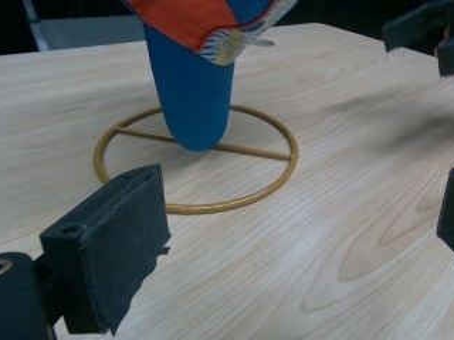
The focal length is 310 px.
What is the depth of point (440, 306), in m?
0.156
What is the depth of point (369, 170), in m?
0.250
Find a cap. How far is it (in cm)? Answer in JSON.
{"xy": [182, 53], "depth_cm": 18.2}
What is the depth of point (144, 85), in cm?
35.2
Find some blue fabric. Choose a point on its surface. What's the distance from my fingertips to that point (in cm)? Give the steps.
Where the fingertips would meet: pixel (300, 190), depth ≈ 11.4 cm
Blue fabric: pixel (193, 81), depth ≈ 19.5 cm
Ahead = object depth - fingertip depth = 19.5 - 11.4 = 8.1 cm
Right of the fingertips ≈ -6.1 cm
Down from the fingertips ≈ -6.4 cm
Distance = √(ahead² + right² + down²) = √(8.1² + (-6.1)² + (-6.4)²) = 12.0 cm
